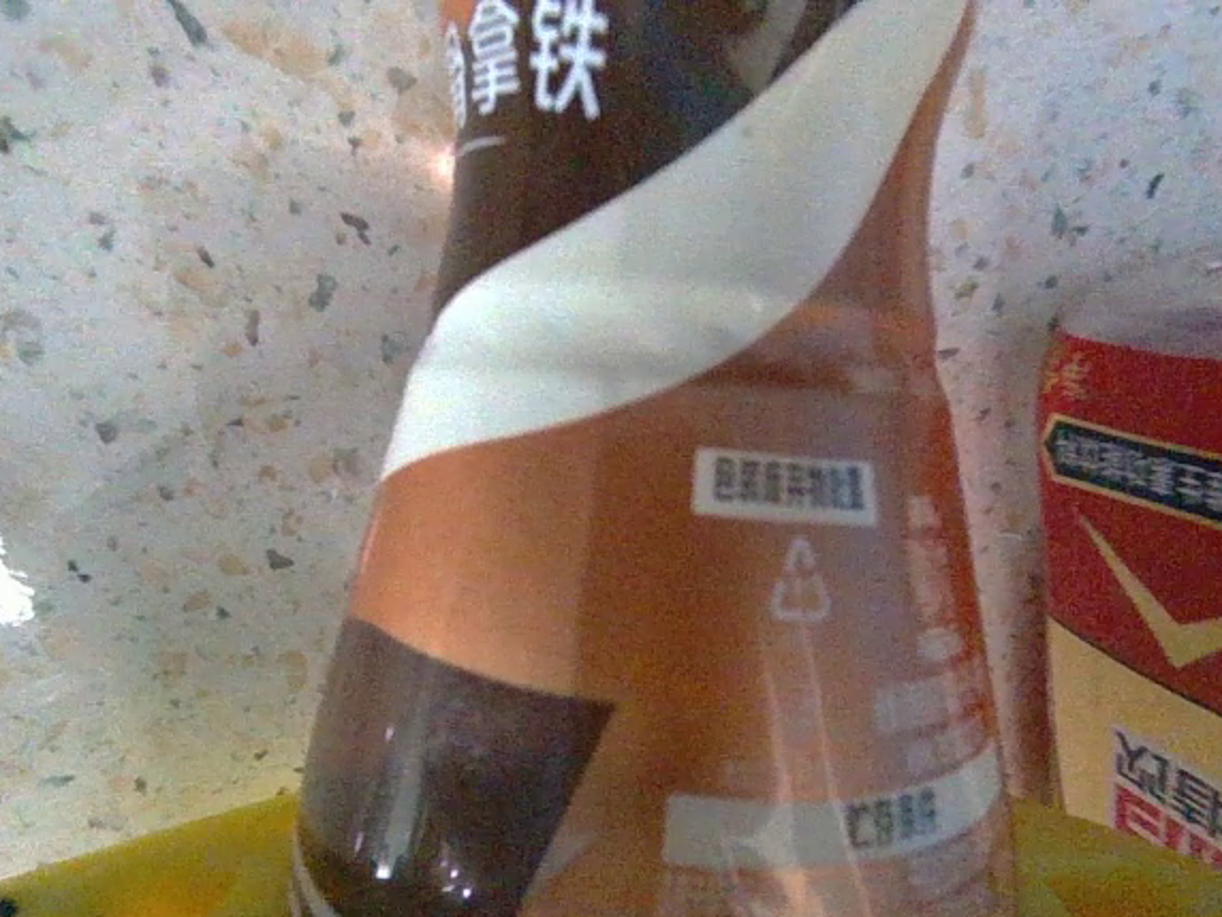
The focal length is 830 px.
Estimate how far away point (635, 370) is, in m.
0.06
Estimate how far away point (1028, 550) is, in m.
0.12
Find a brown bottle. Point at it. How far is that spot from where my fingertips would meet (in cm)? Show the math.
Where the fingertips would meet: at (628, 817), depth ≈ 9.3 cm
Brown bottle: at (652, 757), depth ≈ 5.3 cm
Forward = object depth − fingertip depth = 5.3 − 9.3 = -4.0 cm
Right of the fingertips ≈ 0.1 cm
Down from the fingertips ≈ -1.9 cm
Straight-line distance = √(forward² + right² + down²) = √((-4.0)² + 0.1² + (-1.9)²) = 4.4 cm
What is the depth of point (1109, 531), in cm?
9.3
